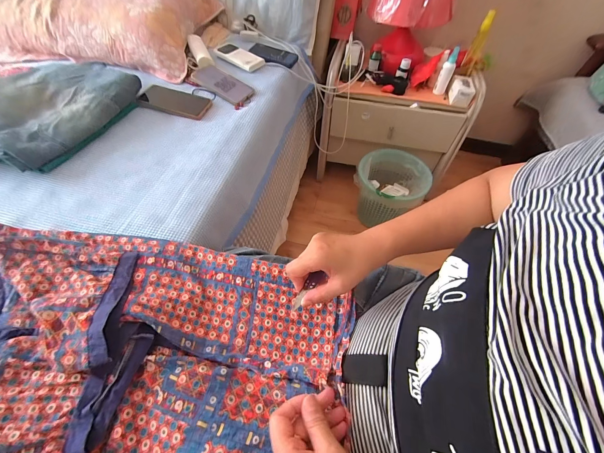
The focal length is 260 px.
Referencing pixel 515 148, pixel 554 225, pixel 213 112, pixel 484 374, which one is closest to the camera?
pixel 484 374

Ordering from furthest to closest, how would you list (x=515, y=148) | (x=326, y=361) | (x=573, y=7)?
(x=515, y=148)
(x=573, y=7)
(x=326, y=361)

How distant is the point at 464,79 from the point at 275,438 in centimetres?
105.3

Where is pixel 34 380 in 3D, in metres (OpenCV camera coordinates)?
(-0.318, 0.183, 0.310)

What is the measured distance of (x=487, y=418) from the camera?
0.16 m

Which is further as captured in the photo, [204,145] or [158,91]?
[158,91]

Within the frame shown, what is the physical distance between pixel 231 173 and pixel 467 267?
1.488 ft

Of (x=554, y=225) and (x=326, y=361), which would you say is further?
(x=326, y=361)

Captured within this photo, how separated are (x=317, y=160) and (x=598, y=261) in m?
1.04

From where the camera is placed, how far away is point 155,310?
362 mm

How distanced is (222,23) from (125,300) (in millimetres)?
948

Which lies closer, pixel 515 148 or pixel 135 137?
pixel 135 137

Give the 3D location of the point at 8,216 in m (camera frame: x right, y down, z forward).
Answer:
(-0.498, -0.018, 0.444)

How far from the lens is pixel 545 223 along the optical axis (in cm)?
21.2

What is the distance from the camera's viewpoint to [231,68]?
2.411ft

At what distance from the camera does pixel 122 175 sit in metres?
0.51

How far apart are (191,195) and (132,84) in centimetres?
35.3

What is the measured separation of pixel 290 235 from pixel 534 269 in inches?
34.35

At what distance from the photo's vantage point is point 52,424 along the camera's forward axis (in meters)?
0.29

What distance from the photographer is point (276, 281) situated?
1.305ft

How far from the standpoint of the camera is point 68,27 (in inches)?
27.36

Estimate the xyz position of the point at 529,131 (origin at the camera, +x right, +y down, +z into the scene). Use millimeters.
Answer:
(1078, -450, 1236)

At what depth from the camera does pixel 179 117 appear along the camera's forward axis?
0.62m
